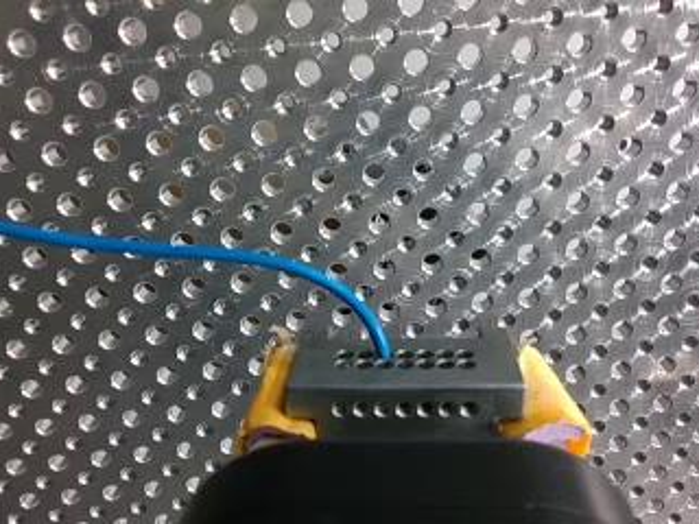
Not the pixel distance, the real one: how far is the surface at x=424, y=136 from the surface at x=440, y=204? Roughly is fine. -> Roughly 3 centimeters
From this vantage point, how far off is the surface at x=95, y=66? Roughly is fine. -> Roughly 25 centimeters
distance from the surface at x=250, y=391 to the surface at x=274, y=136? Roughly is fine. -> Roughly 12 centimeters
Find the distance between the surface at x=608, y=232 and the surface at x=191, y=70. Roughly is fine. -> Roughly 17 centimeters
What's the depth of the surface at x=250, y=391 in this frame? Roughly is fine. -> Roughly 30 centimeters
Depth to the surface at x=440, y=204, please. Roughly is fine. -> Roughly 26 centimeters
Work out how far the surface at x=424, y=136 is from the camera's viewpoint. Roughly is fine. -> Roughly 25 centimeters
